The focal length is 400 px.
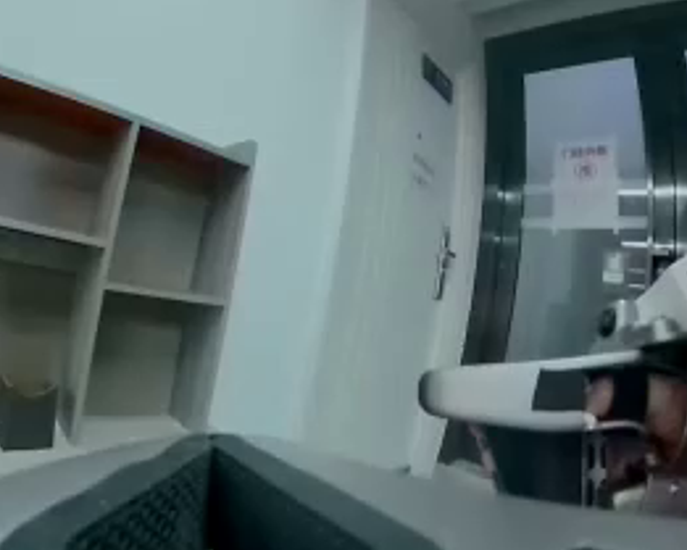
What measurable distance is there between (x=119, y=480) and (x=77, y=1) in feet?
2.75

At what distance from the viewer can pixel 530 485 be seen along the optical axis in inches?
7.67

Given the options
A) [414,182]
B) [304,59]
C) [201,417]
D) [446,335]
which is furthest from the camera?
[446,335]

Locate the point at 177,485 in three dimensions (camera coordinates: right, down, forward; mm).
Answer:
(-36, 51, 83)

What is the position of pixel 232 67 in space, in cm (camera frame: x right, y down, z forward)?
(-23.4, -48.9, 83.3)

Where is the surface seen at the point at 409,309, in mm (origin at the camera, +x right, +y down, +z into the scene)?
(263, 136, 1651)

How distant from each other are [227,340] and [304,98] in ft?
2.21

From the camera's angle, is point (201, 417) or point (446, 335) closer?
point (201, 417)

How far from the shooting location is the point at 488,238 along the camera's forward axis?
85.17 inches

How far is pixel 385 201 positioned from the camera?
1432 mm

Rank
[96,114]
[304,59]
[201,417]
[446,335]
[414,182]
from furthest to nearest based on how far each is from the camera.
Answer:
[446,335], [414,182], [304,59], [201,417], [96,114]

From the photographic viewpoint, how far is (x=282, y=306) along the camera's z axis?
1033 millimetres

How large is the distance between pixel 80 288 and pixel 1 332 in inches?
6.35

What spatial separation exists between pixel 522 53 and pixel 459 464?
224.0 cm

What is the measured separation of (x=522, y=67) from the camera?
2.17 m

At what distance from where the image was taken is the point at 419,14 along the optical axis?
160.9 centimetres

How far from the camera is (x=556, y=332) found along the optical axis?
203.9 cm

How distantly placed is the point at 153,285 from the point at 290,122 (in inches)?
22.07

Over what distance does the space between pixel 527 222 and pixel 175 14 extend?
1.98 m

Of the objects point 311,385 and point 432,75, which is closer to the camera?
point 311,385

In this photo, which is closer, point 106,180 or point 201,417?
point 106,180

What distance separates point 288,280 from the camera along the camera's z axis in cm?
103.9

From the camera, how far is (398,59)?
1.47 metres
